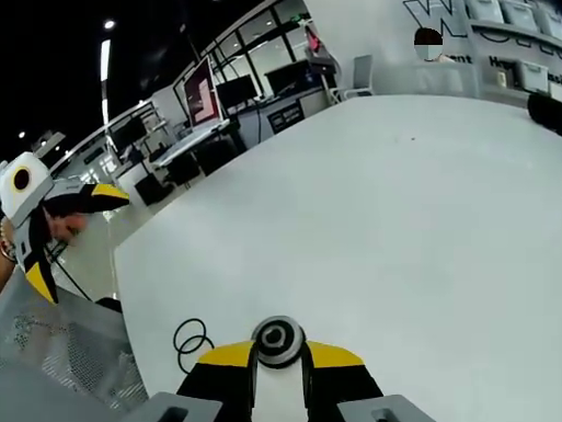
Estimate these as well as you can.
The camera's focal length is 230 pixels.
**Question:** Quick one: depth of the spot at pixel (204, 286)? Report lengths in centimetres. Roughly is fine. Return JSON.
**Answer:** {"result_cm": 26}

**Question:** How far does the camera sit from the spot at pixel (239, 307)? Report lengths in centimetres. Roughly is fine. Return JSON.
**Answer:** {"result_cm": 22}

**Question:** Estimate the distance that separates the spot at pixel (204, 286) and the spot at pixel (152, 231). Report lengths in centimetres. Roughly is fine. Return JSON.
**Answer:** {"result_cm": 28}

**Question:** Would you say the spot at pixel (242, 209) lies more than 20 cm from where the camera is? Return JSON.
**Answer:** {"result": true}

